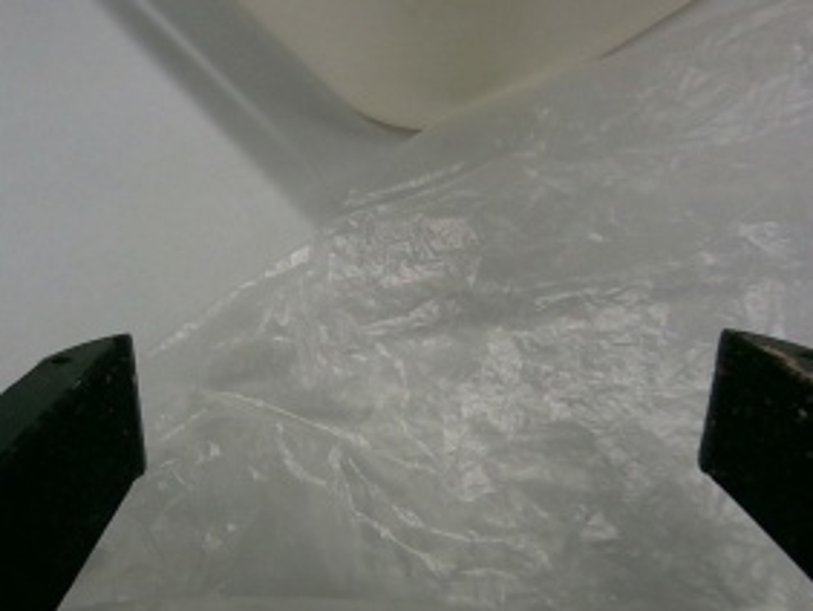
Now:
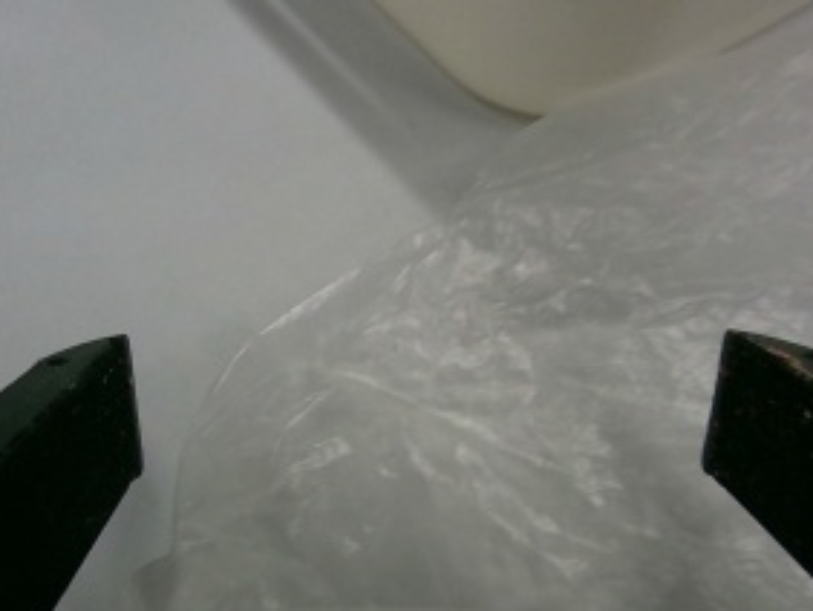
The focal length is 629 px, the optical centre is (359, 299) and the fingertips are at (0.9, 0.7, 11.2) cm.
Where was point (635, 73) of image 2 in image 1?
[497, 87]
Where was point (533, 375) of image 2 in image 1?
[408, 381]
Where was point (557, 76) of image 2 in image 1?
[430, 93]
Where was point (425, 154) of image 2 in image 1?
[314, 173]
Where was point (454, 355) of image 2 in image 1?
[330, 368]
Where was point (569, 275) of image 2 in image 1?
[440, 283]
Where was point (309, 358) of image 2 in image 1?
[193, 378]
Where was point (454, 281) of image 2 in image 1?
[326, 295]
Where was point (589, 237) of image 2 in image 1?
[458, 245]
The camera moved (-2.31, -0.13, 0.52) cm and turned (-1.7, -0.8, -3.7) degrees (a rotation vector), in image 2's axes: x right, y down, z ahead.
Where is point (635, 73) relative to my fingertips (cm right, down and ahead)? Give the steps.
Same point in image 1: (497, 87)
Lens distortion: small
Corrected for the turn = (497, 87) rotated by (1.7, 0.8, 3.7) degrees = (522, 75)
Parallax in x = 522 - 635 = -113 px
Pixels from centre = 522 - 359 = 163 px
Depth = (focal length * move right - pixels from centre * move ahead) / parallax = (629 * (-2.31) - 163 * 0.52) / (-113) = (-1452.99 - 84.76) / (-113) = -1537.75 / (-113) = 13.6 cm
Right of the camera = (x - centre x) * depth / focal length = (635 - 359) * 13.6 / 629 = 6.0 cm
Down from the camera = (y - centre y) * depth / focal length = (73 - 299) * 13.6 / 629 = -4.9 cm
From the fingertips = (right, down, depth) - fingertips = (6.0, -4.9, 13.6) - (0.9, 0.7, 11.2) = (5.1, -5.6, 2.4) cm
Between the fingers? no
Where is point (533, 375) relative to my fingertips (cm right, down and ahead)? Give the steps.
Same point in image 1: (408, 381)
Lens distortion: small
Corrected for the turn = (408, 381) rotated by (1.7, 0.8, 3.7) degrees = (412, 365)
Parallax in x = 412 - 533 = -121 px
Pixels from centre = 412 - 359 = 53 px
Depth = (focal length * move right - pixels from centre * move ahead) / parallax = (629 * (-2.31) - 53 * 0.52) / (-121) = (-1452.99 - 27.56) / (-121) = -1480.55 / (-121) = 12.2 cm
Right of the camera = (x - centre x) * depth / focal length = (533 - 359) * 12.2 / 629 = 3.4 cm
Down from the camera = (y - centre y) * depth / focal length = (375 - 299) * 12.2 / 629 = 1.5 cm
From the fingertips = (right, down, depth) - fingertips = (3.4, 1.5, 12.2) - (0.9, 0.7, 11.2) = (2.5, 0.8, 1.0) cm
Between the fingers? maybe
